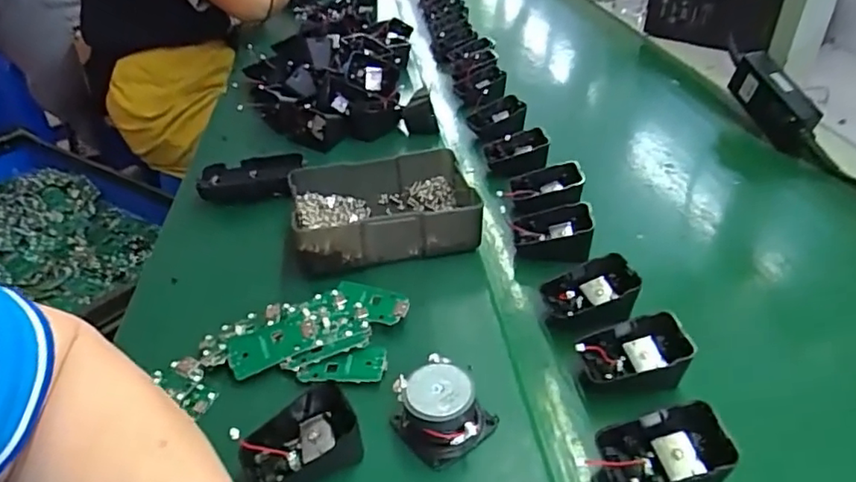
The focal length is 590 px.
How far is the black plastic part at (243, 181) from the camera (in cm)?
62.8
